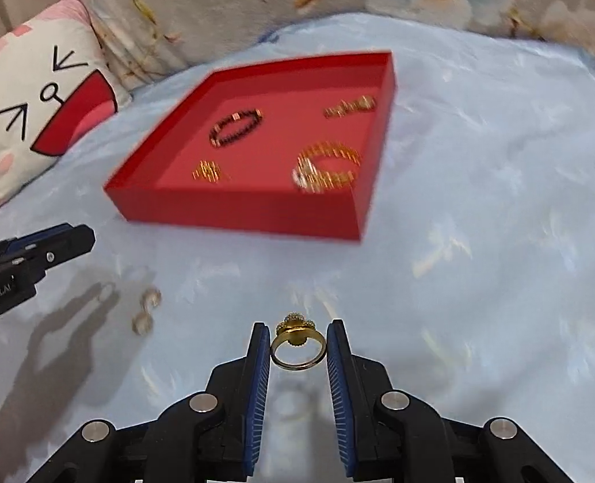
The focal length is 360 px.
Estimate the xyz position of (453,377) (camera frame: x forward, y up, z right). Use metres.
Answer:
(0.167, -0.072, 0.083)

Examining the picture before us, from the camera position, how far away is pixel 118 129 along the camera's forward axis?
1.645 ft

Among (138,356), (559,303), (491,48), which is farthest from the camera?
(491,48)

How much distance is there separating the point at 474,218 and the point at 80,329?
0.324 m

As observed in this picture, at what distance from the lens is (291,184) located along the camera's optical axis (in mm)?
312

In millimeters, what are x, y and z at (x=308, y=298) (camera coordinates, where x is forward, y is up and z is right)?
(227, -36, 7)

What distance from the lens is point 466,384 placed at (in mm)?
162

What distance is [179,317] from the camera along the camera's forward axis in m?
0.239

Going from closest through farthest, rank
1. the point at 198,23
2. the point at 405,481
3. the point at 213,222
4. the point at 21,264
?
the point at 405,481
the point at 21,264
the point at 213,222
the point at 198,23

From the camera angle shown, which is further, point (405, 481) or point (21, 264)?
point (21, 264)

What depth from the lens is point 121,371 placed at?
0.706 ft

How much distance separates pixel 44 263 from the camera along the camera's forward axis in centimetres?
16.4

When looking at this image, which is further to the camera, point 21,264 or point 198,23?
point 198,23

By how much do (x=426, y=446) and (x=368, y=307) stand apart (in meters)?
0.154

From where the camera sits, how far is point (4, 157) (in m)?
0.456

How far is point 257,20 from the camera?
493 mm

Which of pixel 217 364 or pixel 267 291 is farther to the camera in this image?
pixel 267 291

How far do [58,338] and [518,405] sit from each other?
335mm

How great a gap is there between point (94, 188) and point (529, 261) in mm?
480

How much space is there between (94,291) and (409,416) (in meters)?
0.292

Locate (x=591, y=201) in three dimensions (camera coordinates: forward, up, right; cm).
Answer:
(21.6, 3.4, 24.0)

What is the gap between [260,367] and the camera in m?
0.095

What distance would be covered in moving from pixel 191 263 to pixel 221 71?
29.5 centimetres
